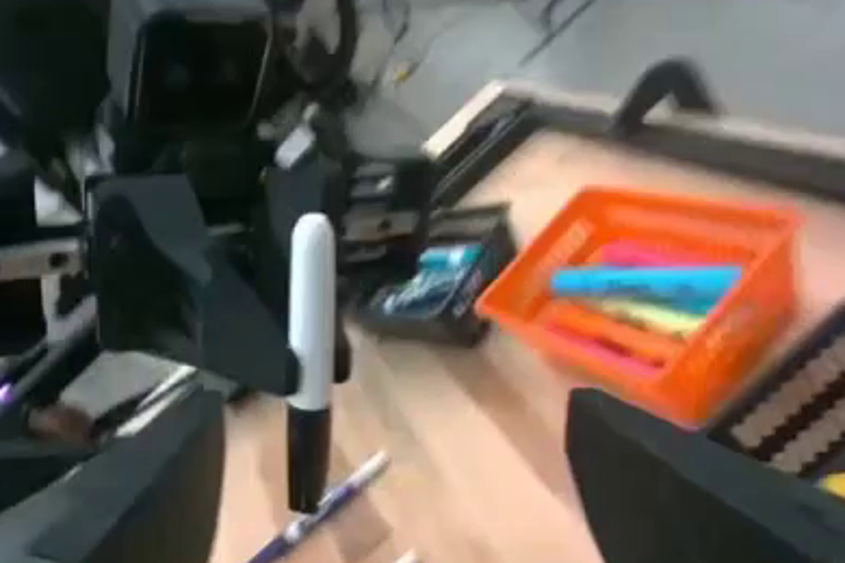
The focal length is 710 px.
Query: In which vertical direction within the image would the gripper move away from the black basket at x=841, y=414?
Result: up
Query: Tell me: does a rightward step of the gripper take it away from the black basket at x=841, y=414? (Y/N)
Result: N
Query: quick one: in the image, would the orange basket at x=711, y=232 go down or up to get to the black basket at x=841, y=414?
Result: down
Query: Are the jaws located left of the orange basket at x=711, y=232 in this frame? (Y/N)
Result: Y
